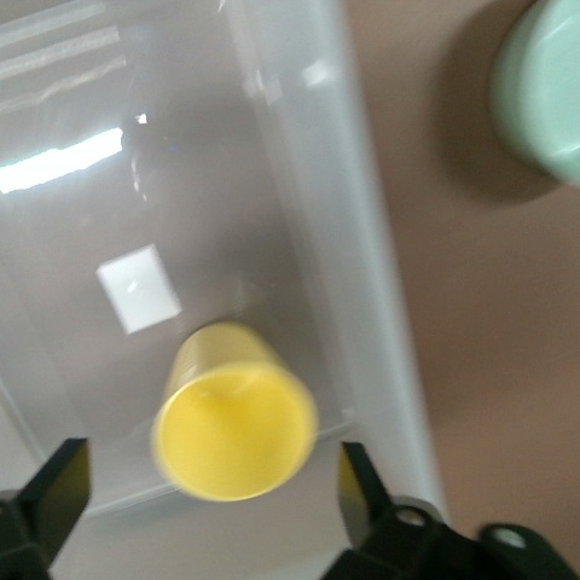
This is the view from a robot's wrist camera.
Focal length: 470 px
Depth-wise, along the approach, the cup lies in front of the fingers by 0.113 m.
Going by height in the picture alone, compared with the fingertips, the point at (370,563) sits lower.
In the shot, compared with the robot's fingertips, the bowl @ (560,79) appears higher.
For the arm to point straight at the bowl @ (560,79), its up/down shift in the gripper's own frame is 0.179 m up.
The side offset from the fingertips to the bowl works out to 0.195 m right.
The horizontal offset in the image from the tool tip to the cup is 0.004 m right.
